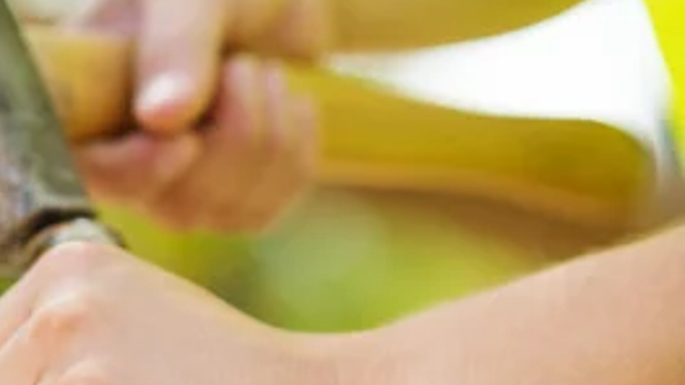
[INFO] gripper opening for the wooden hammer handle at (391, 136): 3.2 cm
